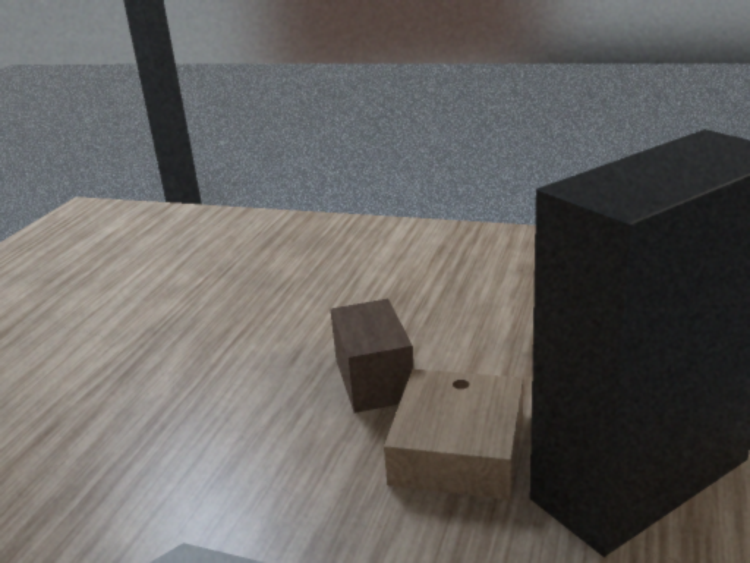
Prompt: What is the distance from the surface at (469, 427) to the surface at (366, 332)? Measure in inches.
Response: about 5 inches

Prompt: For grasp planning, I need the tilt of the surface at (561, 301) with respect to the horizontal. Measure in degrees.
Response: about 90°

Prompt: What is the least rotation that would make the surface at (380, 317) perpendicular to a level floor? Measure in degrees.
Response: about 90°

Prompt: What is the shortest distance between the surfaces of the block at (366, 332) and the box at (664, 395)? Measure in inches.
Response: about 5 inches

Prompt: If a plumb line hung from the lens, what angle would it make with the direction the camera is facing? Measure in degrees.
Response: about 62°

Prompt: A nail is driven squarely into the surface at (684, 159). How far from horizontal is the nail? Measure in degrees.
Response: about 90°

